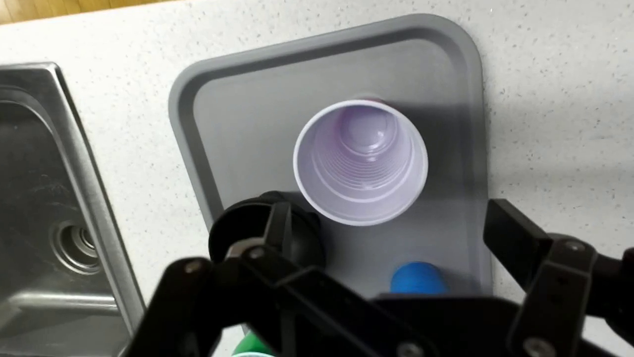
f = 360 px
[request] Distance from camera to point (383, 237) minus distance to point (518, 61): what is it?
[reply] 3.3 inches
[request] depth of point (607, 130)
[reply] 12.8 inches
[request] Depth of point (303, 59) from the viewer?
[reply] 13.6 inches
